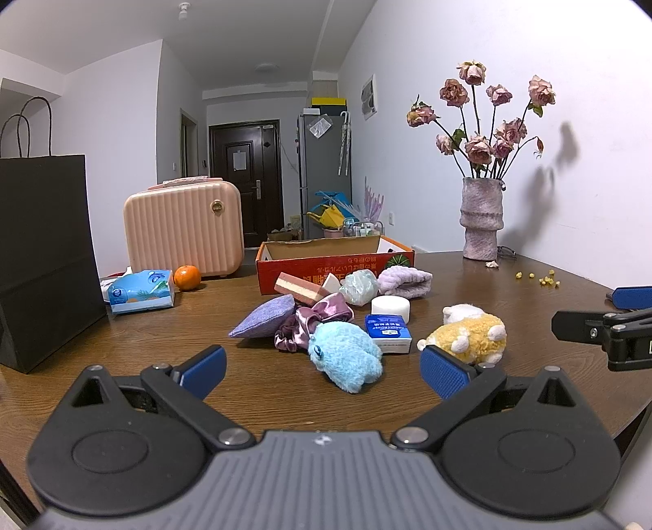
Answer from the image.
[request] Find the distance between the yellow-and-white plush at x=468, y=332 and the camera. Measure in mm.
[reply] 311 millimeters
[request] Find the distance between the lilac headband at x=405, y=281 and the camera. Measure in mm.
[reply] 532 millimeters
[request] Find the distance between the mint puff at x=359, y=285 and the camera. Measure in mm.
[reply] 509 millimeters
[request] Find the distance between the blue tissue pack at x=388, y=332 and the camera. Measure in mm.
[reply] 373 millimeters
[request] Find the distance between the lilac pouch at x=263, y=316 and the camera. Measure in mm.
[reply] 389 millimeters
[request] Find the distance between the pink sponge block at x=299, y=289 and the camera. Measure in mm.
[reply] 468 millimeters
